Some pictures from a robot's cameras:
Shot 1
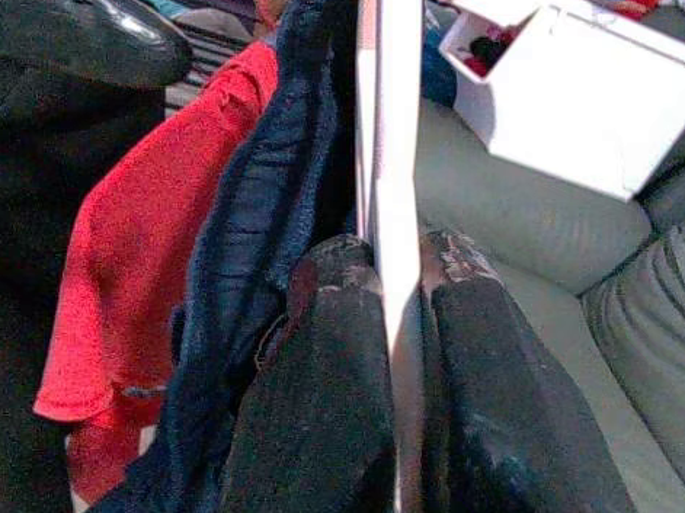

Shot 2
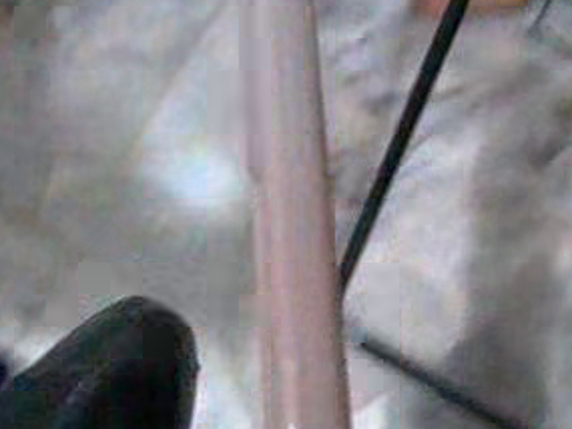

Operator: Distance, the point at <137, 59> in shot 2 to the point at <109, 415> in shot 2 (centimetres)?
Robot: 92.6
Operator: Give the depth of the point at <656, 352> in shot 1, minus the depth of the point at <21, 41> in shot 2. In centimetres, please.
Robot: -18.1
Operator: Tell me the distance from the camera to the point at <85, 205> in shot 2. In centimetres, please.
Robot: 86.3
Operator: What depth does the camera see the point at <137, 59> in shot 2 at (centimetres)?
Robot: 96.9
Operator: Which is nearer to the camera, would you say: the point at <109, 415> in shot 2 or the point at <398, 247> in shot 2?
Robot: point at <109, 415> in shot 2
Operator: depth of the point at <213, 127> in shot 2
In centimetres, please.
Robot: 92.1
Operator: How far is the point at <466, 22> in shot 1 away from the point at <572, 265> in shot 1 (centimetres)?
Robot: 51.1
